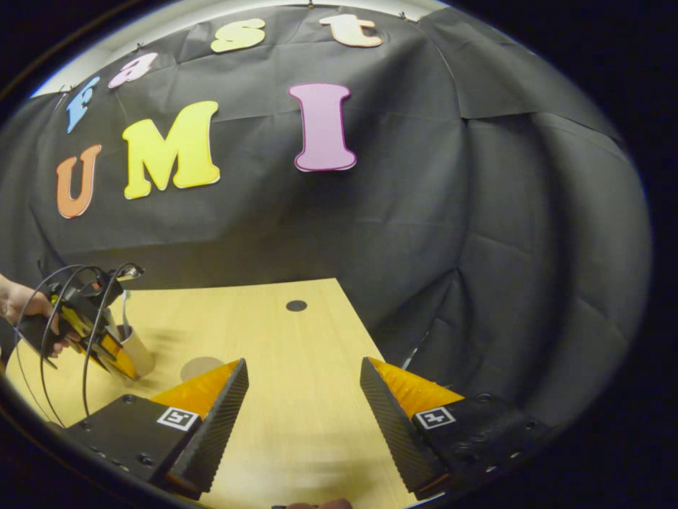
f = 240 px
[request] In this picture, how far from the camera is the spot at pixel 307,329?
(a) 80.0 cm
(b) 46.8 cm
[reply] (b) 46.8 cm
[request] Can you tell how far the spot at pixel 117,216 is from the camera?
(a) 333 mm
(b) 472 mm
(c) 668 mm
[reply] (b) 472 mm
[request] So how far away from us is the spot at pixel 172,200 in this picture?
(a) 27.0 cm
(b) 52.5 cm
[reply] (b) 52.5 cm
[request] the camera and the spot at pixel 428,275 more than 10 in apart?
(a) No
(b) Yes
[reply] (b) Yes
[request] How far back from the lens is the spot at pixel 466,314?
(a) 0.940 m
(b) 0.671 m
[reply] (b) 0.671 m
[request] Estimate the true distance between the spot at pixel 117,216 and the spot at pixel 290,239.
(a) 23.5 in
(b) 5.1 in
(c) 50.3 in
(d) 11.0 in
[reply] (a) 23.5 in
